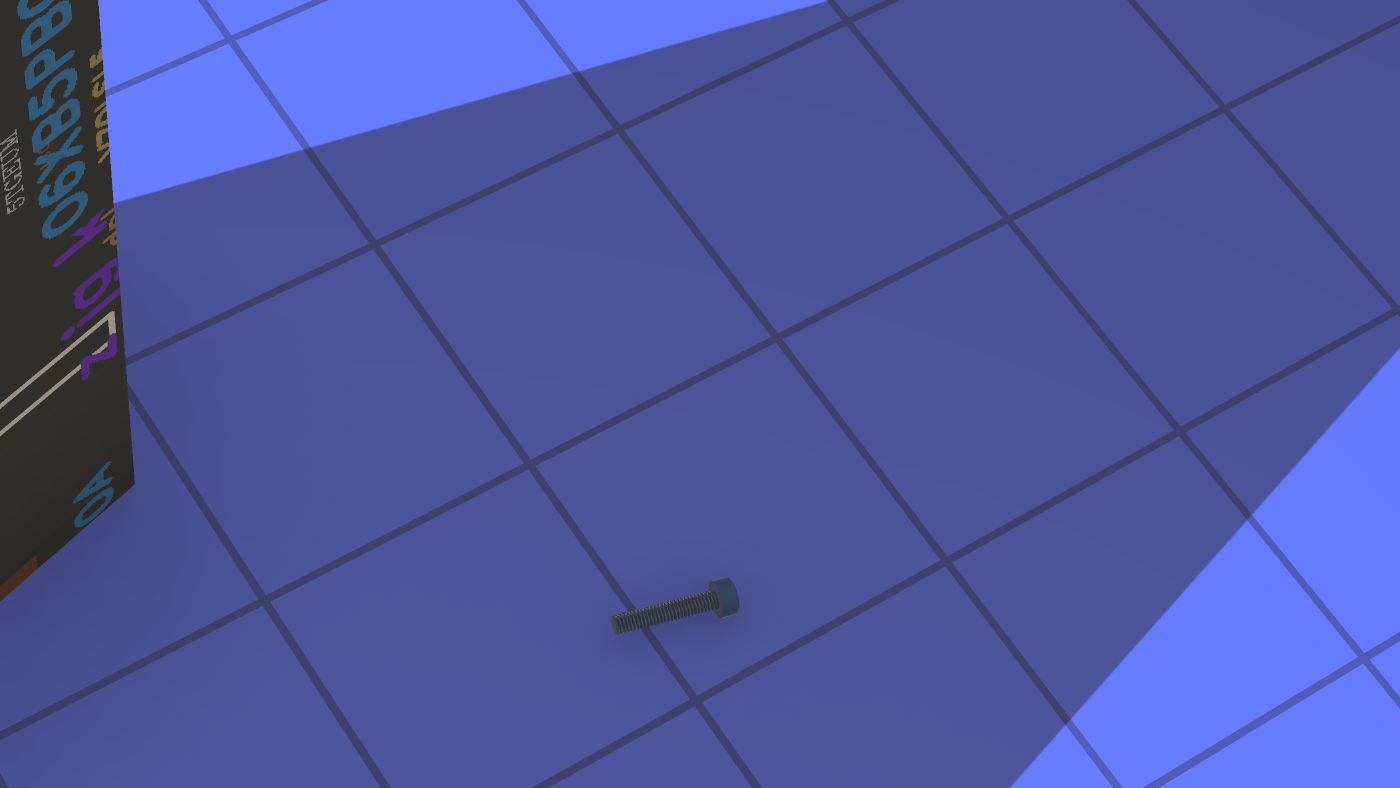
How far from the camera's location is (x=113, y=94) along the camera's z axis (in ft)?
1.64

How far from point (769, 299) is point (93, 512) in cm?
10.9

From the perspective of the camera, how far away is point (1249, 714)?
46.7 cm

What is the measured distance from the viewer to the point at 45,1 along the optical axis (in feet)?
1.18

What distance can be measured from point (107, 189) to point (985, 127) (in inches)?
6.68

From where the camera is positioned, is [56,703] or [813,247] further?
[813,247]

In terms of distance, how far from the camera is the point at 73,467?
0.44m

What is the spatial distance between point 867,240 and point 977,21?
0.162ft

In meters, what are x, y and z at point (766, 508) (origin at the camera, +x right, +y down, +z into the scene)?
(0.010, 0.017, 0.475)

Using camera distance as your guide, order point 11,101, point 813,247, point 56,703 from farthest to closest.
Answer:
point 813,247, point 56,703, point 11,101

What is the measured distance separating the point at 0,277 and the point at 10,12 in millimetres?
48

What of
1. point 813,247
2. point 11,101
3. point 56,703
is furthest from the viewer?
point 813,247

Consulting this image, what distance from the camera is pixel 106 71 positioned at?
0.50 metres

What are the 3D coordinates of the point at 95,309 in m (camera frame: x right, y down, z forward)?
(-0.079, -0.011, 0.418)

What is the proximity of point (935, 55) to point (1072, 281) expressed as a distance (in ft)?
0.16

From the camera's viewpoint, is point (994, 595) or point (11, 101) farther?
point (994, 595)

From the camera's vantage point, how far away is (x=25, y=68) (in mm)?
364

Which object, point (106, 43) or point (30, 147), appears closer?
point (30, 147)

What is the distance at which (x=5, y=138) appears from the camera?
14.58 inches

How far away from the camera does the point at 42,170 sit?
382mm

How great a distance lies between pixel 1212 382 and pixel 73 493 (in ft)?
0.58

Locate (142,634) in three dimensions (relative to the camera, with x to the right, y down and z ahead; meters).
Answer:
(-0.079, 0.034, 0.453)

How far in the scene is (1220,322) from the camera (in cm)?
50.2
